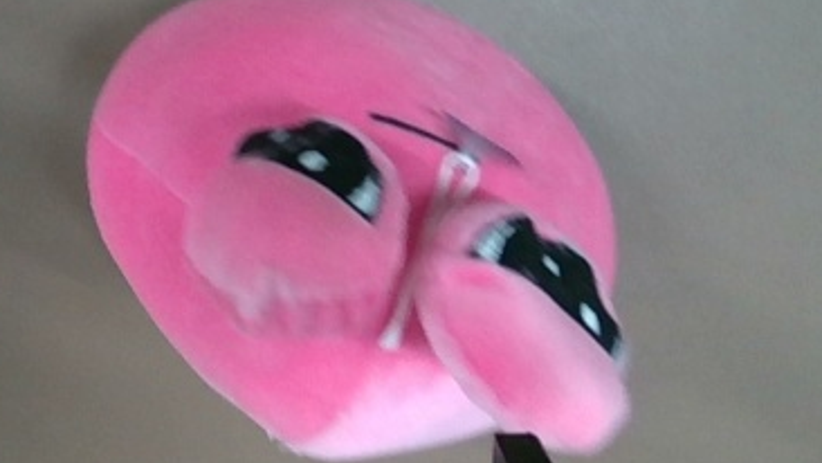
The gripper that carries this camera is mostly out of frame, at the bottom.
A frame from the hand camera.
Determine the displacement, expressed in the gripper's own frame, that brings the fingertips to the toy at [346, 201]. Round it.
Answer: 2 cm right, 4 cm up and 3 cm forward
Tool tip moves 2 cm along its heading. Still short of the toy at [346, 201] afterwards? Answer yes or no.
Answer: yes
